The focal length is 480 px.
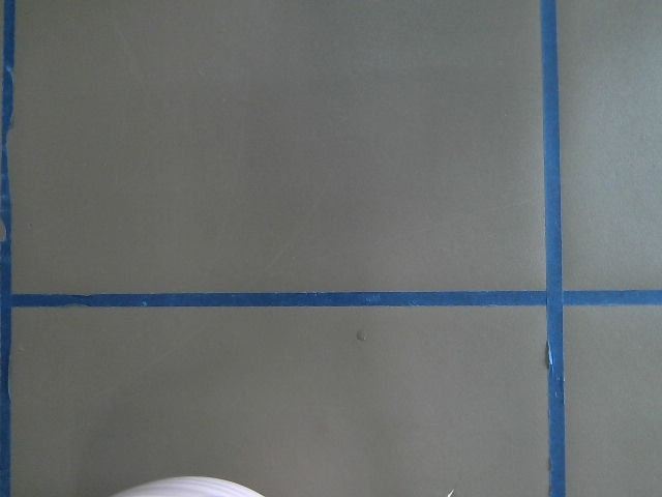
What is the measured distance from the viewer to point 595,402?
312 millimetres

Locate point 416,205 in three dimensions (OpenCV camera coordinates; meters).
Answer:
(0.058, -0.029, 0.330)

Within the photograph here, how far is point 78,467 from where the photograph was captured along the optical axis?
1.159 feet

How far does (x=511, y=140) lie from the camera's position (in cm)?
32.2

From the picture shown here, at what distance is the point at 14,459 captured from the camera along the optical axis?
0.359 metres

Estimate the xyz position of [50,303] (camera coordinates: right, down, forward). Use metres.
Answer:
(-0.212, 0.043, 0.359)

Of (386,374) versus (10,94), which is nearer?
(386,374)

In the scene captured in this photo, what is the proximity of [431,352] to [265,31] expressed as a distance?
0.256 m

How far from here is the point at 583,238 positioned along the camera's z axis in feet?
1.035

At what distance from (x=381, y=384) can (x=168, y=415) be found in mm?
156

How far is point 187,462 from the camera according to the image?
0.344 m

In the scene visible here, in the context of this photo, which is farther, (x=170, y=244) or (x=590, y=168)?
(x=170, y=244)

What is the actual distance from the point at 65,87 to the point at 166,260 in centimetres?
15.3

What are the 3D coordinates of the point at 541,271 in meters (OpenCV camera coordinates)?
(0.139, 0.016, 0.318)

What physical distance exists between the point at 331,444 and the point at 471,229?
6.97 inches

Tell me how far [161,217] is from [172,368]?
11.0cm

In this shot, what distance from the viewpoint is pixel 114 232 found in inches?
13.96

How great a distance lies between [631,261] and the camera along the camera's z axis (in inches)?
12.26

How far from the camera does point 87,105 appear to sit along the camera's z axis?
0.359 meters

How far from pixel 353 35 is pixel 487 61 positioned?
0.095 metres
